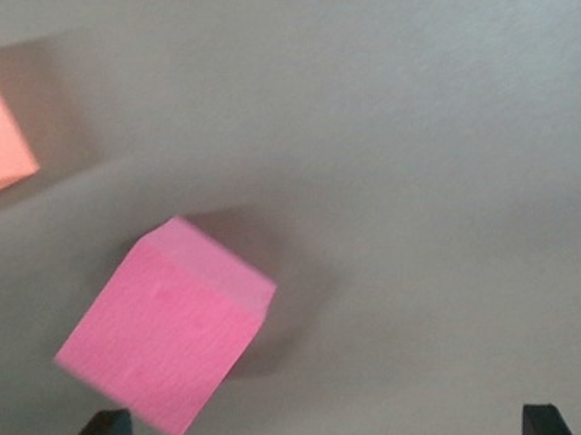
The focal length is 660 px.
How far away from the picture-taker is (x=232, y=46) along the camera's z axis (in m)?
0.31

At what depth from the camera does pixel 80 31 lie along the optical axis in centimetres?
31.3

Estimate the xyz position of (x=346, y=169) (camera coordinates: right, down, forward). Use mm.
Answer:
(27, -23, 316)

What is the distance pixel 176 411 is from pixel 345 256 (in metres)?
0.10

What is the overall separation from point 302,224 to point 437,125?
81 mm

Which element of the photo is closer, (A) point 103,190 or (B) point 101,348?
(B) point 101,348

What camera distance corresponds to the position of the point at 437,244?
31.9cm

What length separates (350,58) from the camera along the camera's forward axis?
1.009 ft

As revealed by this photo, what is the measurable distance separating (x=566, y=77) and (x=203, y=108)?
175 millimetres

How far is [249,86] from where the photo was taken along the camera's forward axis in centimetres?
31.3

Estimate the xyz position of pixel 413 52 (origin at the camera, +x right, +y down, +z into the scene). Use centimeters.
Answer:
(5.8, -7.9, 30.5)

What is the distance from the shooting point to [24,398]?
34.1 centimetres

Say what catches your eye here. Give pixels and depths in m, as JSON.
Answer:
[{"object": "red block", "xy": [166, 324], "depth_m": 0.272}]

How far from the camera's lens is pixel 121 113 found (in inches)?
12.53

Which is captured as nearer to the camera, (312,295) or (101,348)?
(101,348)

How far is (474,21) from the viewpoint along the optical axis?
11.86 inches

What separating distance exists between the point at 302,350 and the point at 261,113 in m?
0.12

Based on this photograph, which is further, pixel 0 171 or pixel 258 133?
pixel 258 133
